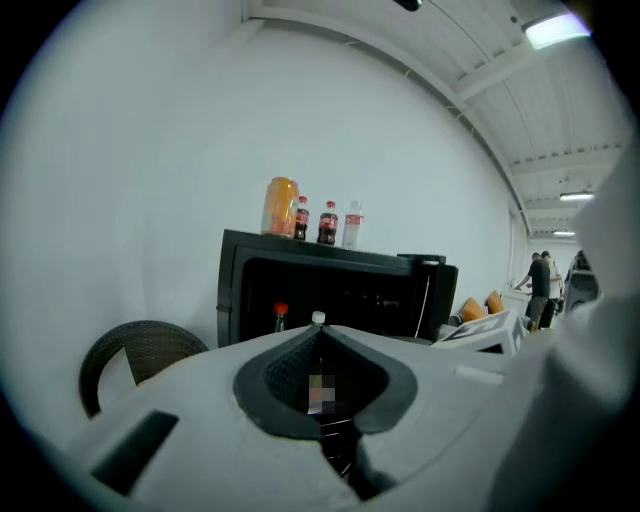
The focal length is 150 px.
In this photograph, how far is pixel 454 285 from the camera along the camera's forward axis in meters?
0.223

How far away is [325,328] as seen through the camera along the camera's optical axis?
0.328 feet

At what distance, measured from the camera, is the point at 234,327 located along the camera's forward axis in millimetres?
194

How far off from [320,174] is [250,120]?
1.357 ft

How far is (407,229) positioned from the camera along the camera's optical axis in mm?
750

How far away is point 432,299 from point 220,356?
1.038 feet

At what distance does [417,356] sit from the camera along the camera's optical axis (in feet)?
0.199

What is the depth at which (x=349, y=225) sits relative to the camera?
0.483m

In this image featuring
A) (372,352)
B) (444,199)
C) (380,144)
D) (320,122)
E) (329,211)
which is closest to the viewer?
(372,352)

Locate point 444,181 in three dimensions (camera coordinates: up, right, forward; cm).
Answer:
(52.0, 89.0, 84.2)

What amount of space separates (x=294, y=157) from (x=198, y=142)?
1.419 ft

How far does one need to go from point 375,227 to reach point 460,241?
0.839 meters

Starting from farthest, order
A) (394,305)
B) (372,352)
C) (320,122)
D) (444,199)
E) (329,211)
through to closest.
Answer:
1. (444,199)
2. (320,122)
3. (329,211)
4. (394,305)
5. (372,352)

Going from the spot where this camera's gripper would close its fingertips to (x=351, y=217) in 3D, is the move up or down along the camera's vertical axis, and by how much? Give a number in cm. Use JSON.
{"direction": "up", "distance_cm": 17.3}

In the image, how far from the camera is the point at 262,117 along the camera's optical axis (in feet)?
1.708

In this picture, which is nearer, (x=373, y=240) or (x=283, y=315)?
(x=283, y=315)

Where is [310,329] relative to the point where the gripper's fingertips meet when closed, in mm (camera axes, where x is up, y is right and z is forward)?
(0, -15, -10)

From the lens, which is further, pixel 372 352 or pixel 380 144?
pixel 380 144

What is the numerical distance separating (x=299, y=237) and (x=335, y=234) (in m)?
0.119

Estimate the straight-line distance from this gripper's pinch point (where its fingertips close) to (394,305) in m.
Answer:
0.251

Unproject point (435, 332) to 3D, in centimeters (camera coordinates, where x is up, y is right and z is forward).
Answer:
(-15.1, 22.0, 22.8)

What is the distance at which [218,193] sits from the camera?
505 millimetres

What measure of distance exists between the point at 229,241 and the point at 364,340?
19.8 cm

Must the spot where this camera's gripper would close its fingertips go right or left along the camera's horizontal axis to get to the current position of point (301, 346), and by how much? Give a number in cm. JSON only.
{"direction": "left", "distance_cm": 1.9}

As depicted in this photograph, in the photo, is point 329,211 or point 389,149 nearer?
point 329,211

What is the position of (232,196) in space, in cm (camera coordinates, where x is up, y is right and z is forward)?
(22.5, -34.5, 52.2)

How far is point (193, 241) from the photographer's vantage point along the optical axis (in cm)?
48.8
